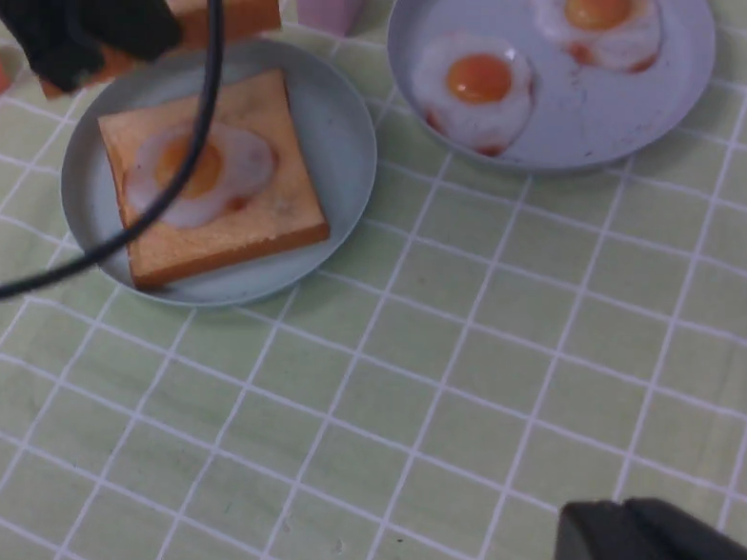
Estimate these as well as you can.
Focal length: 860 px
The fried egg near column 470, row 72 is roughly 7.5 cm across.
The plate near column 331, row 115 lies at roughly 52.7 cm from the camera.
